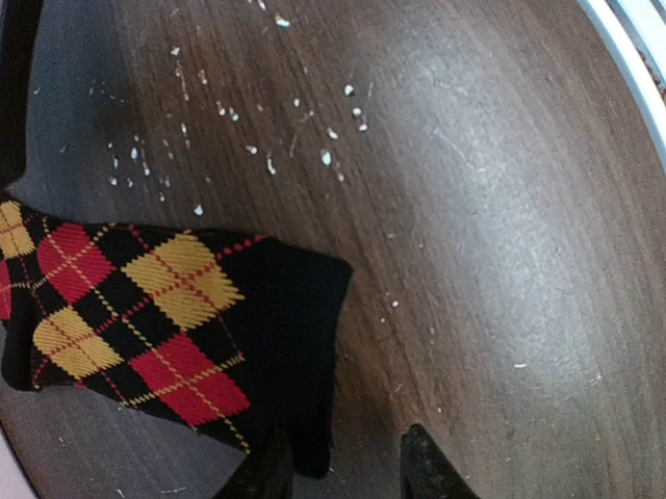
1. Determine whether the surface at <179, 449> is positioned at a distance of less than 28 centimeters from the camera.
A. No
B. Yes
B
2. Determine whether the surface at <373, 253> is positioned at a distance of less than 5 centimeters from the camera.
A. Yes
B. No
B
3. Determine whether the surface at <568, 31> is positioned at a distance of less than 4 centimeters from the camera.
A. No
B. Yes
A
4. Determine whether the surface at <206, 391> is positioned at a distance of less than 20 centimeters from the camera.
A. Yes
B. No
A
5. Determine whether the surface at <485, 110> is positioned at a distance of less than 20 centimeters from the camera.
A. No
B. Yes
B
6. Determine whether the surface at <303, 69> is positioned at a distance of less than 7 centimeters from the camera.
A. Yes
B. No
B
